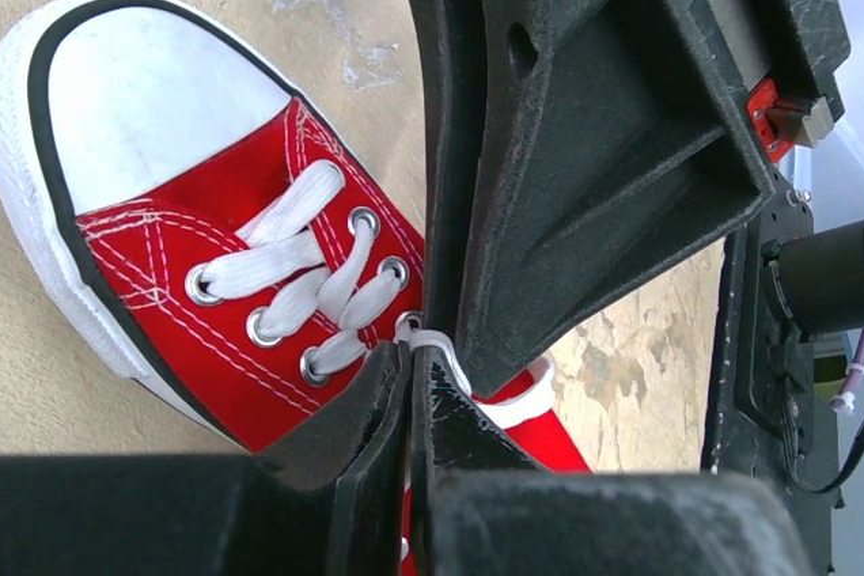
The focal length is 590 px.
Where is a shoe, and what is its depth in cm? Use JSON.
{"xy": [220, 242], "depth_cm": 13.3}
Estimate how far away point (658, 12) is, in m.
0.10
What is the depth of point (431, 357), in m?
0.12
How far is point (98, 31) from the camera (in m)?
0.13
